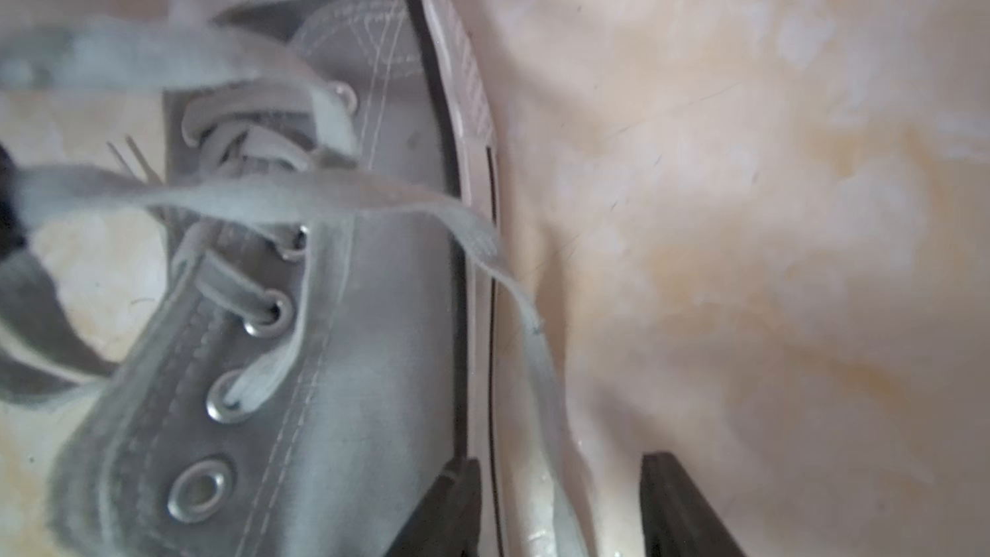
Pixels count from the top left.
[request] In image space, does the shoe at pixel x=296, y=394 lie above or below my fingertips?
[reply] above
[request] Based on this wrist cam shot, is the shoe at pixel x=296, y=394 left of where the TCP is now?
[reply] yes
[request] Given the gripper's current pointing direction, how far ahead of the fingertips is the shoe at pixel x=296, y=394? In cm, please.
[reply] 0.8 cm
